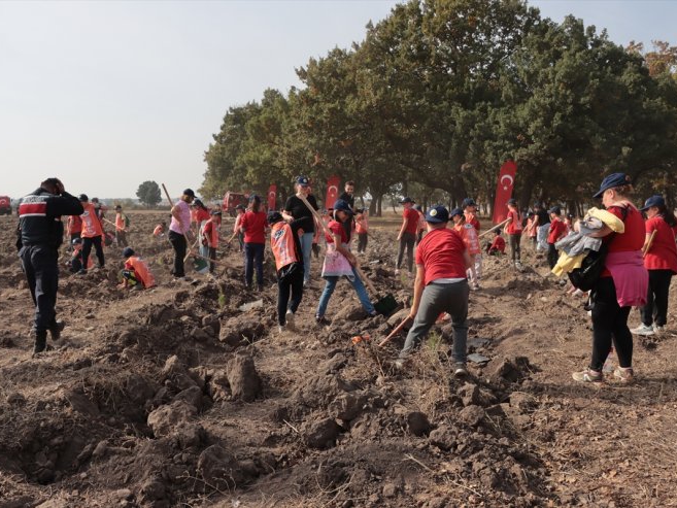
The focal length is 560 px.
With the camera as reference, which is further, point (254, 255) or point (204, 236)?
point (204, 236)

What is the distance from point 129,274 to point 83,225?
1668 millimetres

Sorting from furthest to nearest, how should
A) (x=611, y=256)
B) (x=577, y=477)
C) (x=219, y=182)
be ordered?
(x=219, y=182)
(x=611, y=256)
(x=577, y=477)

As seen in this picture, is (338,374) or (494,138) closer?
(338,374)

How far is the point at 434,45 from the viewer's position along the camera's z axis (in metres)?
28.1

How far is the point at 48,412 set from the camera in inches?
157

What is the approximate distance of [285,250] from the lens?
677 centimetres

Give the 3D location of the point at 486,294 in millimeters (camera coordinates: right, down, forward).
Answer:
(2547, 690, 9564)

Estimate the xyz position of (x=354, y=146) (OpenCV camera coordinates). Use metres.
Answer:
(0.87, -5.62, 29.46)

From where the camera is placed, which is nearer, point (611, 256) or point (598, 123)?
point (611, 256)

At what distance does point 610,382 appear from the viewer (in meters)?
4.75

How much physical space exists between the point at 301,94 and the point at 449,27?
8.31 meters

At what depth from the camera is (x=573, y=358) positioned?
5571mm

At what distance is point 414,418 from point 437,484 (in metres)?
0.62

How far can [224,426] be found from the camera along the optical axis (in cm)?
405

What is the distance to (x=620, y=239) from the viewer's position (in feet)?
14.6

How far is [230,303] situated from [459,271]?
4860 millimetres

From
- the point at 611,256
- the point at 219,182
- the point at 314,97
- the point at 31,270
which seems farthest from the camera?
the point at 219,182

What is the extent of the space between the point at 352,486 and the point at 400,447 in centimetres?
47

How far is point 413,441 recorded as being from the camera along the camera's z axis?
3572 millimetres

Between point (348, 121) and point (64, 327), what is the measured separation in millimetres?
22426

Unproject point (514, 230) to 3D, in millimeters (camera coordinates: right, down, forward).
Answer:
(3875, -520, 12238)

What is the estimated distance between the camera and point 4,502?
3.16 m
